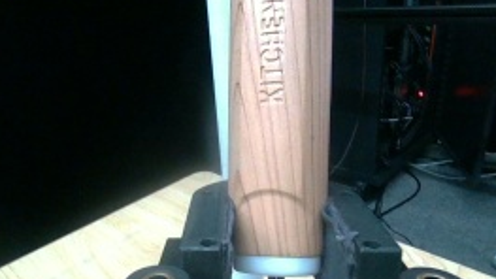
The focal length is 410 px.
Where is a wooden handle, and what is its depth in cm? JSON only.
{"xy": [280, 74], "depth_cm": 9.3}
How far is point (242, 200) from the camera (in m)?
0.098
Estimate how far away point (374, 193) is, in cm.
176.5
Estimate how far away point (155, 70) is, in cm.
141.1
